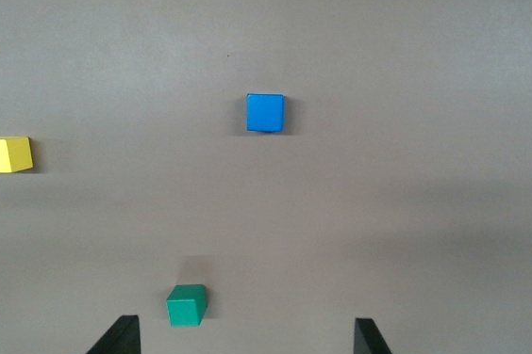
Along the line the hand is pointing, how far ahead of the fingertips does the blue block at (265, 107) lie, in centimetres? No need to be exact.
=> Approximately 35 cm.
